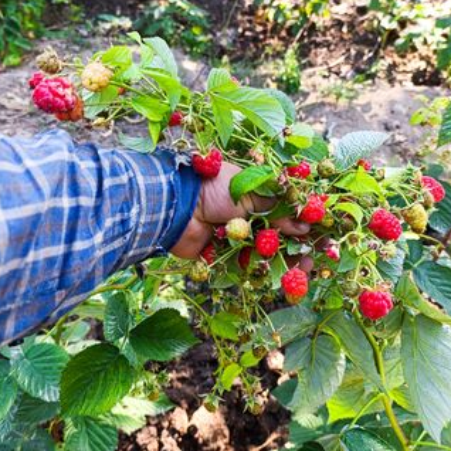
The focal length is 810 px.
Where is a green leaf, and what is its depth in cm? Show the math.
Location: (431, 372)
Endpoints: (420, 315), (438, 440)
Apparent span = sqrt((438 - 420)^2 + (440 - 315)^2) = 126 px
Actual span ≈ 8.5 cm
Depth = focal length * actual span / apparent span = 810 * 8.5 / 126 = 54.6 cm
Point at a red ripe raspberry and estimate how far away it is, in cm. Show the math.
Location: (54, 95)
Endpoints: (33, 92), (77, 98)
Apparent span = sqrt((77 - 33)^2 + (98 - 92)^2) = 44 px
Actual span ≈ 2.8 cm
Depth = focal length * actual span / apparent span = 810 * 2.8 / 44 = 51.5 cm
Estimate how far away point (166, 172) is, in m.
0.59
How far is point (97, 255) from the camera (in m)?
0.54
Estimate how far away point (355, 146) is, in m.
0.58
